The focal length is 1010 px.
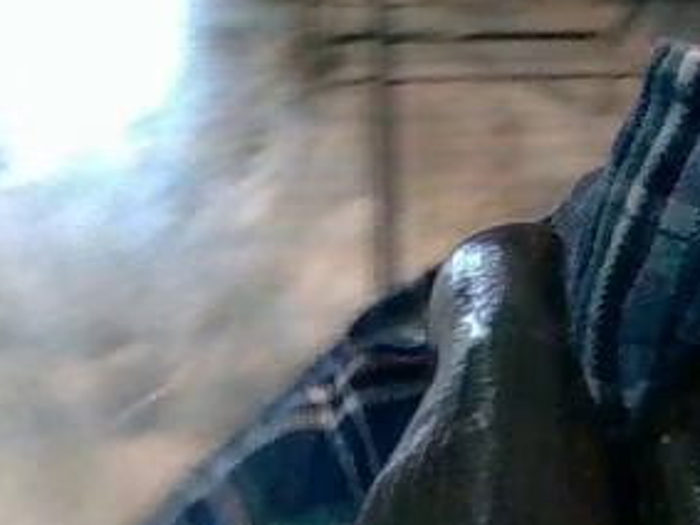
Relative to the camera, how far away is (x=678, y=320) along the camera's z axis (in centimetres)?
6.9

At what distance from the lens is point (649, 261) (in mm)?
69

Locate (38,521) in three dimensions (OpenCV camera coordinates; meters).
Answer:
(-0.268, 0.226, 0.946)

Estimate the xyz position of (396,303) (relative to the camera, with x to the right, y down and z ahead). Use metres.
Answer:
(0.005, 0.004, 0.110)

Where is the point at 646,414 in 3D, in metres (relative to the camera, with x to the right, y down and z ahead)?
(0.021, 0.011, 0.069)

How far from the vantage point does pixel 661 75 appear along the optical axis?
0.222ft

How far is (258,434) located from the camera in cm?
10.9

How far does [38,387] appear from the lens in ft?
3.47

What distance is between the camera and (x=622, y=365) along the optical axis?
2.78 inches

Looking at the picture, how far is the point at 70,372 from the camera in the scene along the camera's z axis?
1.07m

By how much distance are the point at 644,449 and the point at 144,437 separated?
981 millimetres

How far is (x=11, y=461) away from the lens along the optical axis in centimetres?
99.1

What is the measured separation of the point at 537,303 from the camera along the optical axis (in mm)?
77
